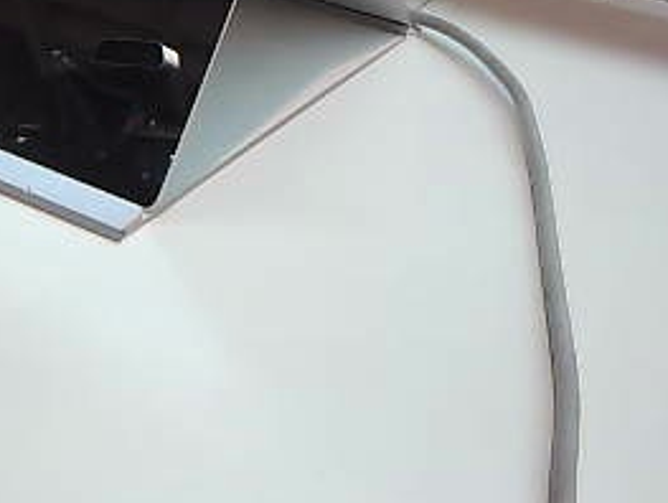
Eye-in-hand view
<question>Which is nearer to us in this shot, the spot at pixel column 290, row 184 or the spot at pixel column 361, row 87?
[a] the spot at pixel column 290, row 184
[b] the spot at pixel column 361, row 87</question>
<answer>[a] the spot at pixel column 290, row 184</answer>
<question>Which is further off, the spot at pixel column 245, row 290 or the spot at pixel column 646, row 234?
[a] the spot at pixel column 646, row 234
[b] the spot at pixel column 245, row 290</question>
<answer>[a] the spot at pixel column 646, row 234</answer>
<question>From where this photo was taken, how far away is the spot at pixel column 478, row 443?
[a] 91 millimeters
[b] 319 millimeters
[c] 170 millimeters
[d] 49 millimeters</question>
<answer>[b] 319 millimeters</answer>
